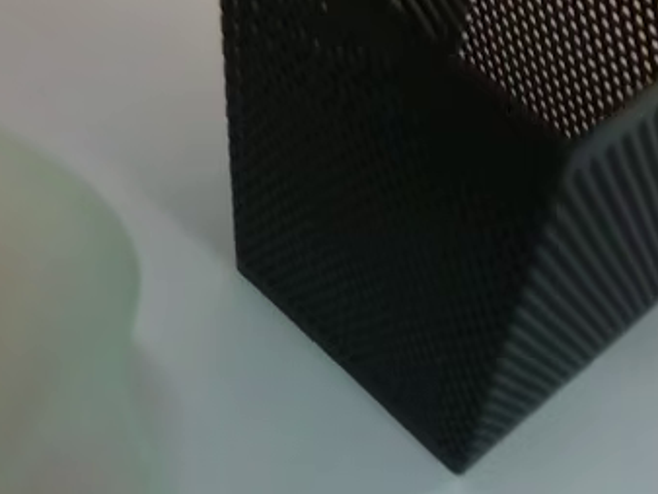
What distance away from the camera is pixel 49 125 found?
0.932ft

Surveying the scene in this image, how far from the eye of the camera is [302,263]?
0.234m

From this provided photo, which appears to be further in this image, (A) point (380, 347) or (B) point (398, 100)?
(A) point (380, 347)

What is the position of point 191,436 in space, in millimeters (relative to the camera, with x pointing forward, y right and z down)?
(240, -28, 39)

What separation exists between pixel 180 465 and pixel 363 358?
4.3 cm

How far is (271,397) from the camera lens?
0.246 meters

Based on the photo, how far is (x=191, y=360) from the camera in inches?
9.85

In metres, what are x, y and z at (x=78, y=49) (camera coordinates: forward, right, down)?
(0.297, -0.062, -0.049)

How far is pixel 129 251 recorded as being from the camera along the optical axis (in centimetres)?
21.0

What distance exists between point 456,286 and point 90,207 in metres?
0.068

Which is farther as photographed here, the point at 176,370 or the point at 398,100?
the point at 176,370

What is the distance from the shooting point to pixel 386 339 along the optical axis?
0.738 ft

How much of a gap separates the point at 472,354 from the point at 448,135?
4.8 cm

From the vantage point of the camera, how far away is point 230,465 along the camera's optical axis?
0.237 metres

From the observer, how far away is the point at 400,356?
0.225 meters

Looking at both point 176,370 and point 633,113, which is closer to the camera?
point 633,113

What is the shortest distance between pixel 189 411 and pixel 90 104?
0.086 m

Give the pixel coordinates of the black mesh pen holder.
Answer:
[470,199]
